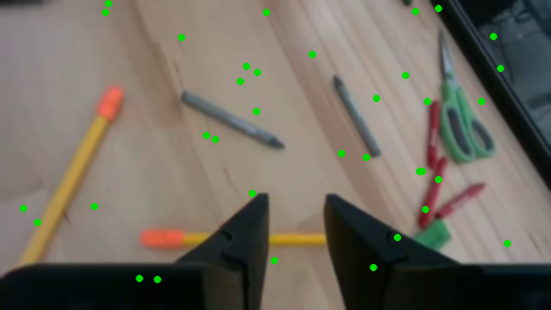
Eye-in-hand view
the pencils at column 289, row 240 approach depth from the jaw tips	7.4 cm
